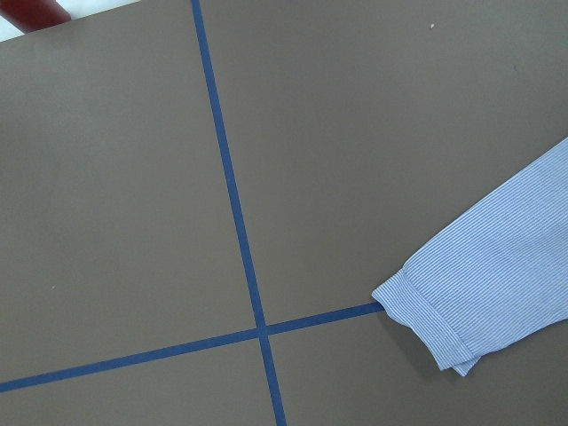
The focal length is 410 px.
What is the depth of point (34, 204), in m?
0.472
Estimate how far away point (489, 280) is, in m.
0.410
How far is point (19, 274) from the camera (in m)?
0.464
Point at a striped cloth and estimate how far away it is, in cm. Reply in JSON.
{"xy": [485, 283], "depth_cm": 40.9}
